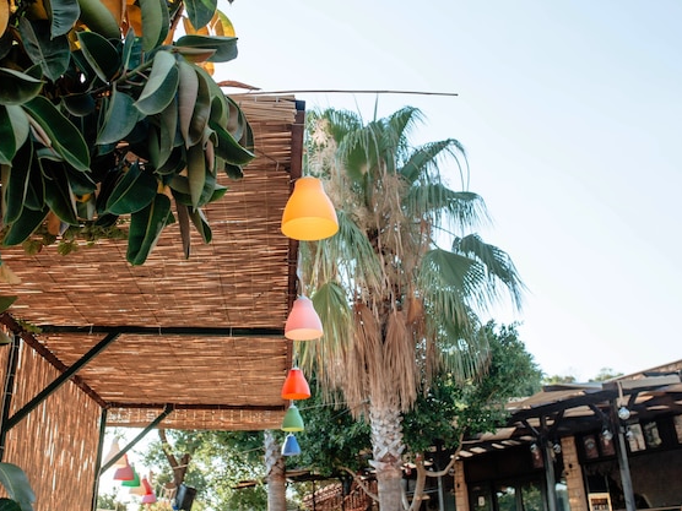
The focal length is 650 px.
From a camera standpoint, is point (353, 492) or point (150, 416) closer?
point (150, 416)

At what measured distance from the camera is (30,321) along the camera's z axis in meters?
3.52

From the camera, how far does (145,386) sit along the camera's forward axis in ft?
16.6

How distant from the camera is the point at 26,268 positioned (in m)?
2.80

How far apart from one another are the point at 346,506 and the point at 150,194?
13.4 meters

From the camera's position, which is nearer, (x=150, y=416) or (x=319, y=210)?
(x=319, y=210)

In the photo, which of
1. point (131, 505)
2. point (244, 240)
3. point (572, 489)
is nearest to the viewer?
point (244, 240)

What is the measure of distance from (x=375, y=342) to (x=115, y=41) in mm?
6428

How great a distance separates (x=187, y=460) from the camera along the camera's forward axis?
14.6 metres

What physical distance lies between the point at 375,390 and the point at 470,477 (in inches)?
224

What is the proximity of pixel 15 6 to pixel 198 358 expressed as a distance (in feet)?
10.9

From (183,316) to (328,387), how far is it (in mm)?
5823

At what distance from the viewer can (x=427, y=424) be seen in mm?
9155

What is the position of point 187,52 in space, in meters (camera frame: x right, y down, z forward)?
(-0.25, -0.33, 1.04)

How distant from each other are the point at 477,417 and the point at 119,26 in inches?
353

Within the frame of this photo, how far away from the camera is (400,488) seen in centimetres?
749

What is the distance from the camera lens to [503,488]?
38.1 feet

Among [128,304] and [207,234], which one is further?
[128,304]

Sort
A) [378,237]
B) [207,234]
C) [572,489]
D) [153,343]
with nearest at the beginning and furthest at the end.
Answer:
[207,234], [153,343], [378,237], [572,489]

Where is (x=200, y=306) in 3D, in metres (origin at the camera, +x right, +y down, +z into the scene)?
(-0.71, 0.26, 3.28)

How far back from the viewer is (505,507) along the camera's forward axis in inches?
451

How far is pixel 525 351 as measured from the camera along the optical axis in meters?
10.2

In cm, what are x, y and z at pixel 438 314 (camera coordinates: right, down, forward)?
(108, 65, 726)
